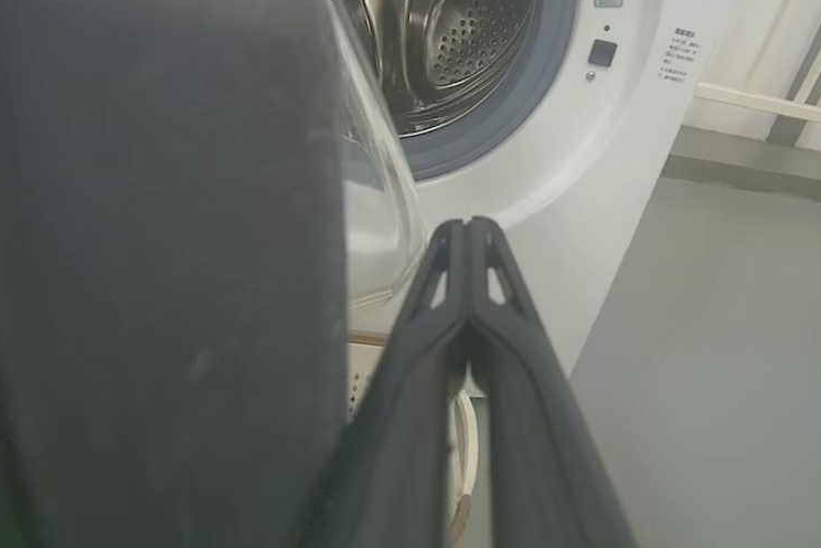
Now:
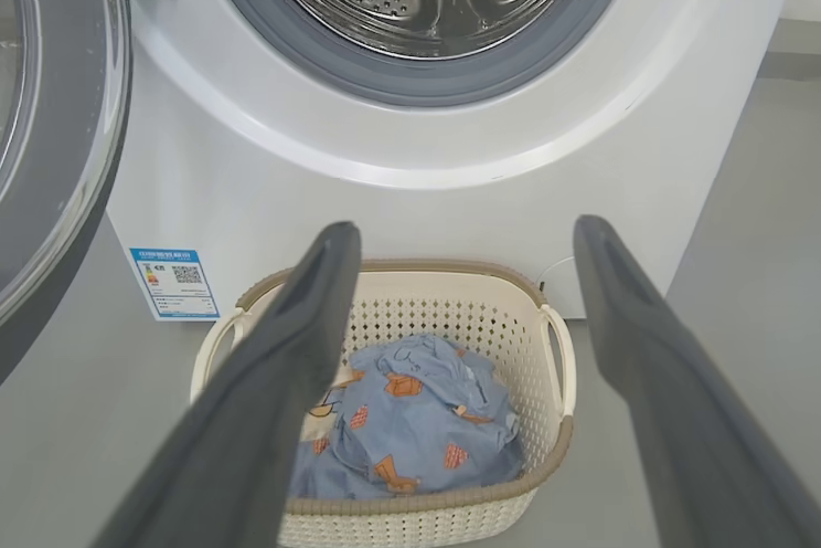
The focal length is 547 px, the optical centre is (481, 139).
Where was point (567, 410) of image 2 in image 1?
[466, 490]
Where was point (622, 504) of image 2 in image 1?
out of view
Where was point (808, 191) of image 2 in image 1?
[701, 289]
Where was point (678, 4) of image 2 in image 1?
[592, 117]
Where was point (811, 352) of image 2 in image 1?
[695, 444]
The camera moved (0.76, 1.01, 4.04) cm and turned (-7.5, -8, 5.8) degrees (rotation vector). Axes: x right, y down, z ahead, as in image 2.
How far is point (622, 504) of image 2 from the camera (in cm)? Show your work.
Match in image 1: out of view, so can't triangulate
Depth: about 47.7 cm
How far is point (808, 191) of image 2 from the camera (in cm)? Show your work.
Match in image 1: (701, 289)
Lens distortion: small
Without the rotation = (701, 289) rotated by (7.5, 8, -5.8) degrees = (800, 194)
Parallax in x = 800 - 808 = -8 px, too small to triangulate
Depth: about 90.5 cm
